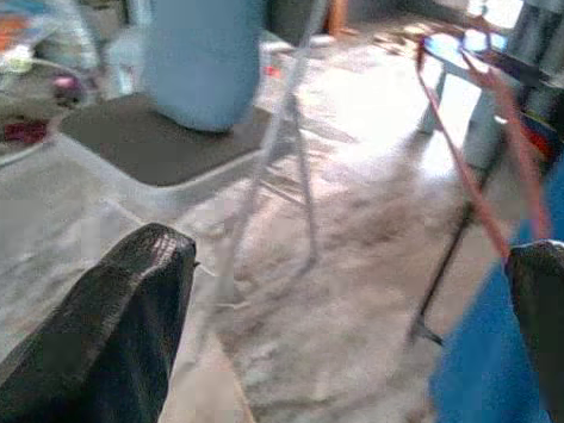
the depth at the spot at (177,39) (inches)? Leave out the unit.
35.8
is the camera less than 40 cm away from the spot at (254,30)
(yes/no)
no
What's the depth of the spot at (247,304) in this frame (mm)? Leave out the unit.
1121
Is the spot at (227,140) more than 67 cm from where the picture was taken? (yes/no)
yes
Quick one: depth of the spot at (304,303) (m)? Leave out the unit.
1.125
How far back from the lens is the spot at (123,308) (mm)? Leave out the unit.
68
